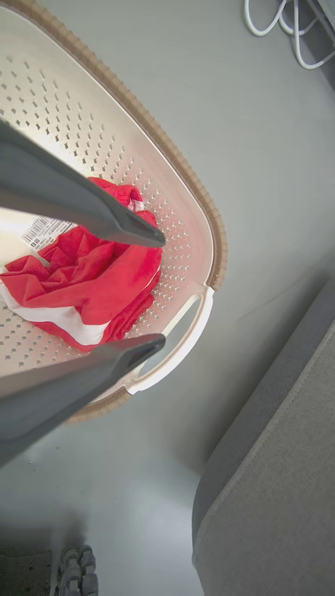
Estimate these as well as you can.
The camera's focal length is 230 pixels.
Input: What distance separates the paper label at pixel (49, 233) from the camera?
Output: 29 cm
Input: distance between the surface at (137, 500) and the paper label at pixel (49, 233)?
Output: 45 cm
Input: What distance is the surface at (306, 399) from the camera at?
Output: 29 cm
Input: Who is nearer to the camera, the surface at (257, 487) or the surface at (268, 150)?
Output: The surface at (257, 487)
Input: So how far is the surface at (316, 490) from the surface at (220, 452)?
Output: 15 cm
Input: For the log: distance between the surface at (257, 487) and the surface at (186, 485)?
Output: 20 cm
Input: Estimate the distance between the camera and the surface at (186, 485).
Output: 41 cm
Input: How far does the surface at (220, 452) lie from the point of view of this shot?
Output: 34 cm
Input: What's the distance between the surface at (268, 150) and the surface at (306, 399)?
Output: 41 cm
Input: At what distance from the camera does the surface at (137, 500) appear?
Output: 38 cm
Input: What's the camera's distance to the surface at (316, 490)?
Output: 22 cm
